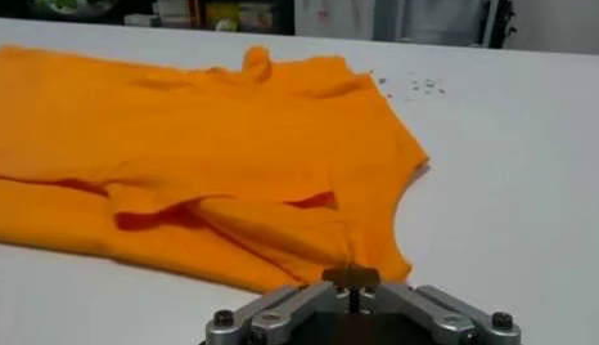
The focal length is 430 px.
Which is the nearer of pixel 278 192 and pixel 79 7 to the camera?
pixel 278 192

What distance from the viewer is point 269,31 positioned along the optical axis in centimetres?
181.4

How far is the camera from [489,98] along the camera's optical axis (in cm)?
45.0

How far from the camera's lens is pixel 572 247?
26.2 cm

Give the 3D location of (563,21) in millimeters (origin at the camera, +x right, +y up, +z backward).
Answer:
(1106, 633, -1701)

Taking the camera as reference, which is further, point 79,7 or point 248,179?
point 79,7

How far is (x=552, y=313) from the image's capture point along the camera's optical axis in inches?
8.74

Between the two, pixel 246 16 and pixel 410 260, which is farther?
pixel 246 16

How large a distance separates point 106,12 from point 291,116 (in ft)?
6.040

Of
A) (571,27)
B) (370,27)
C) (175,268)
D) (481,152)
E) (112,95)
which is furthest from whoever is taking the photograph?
(571,27)

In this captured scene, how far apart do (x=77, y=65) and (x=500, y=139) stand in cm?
48.4

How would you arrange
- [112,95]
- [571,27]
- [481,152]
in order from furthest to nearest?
[571,27] → [112,95] → [481,152]

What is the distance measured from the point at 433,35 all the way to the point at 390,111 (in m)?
1.599

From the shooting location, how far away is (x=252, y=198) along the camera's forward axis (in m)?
0.292

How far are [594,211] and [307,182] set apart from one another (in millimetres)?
208

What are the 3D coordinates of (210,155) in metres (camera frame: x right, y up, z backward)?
(-0.073, 0.014, -0.358)

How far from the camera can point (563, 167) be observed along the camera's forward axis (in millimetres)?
338

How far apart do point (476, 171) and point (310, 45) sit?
1.135ft

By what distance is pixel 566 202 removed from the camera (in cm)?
29.9

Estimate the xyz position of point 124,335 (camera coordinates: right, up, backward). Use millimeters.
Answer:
(-89, -83, -221)

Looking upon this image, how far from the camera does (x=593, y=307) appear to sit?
224 mm

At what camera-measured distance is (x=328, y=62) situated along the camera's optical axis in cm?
51.0

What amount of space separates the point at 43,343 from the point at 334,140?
24.9cm
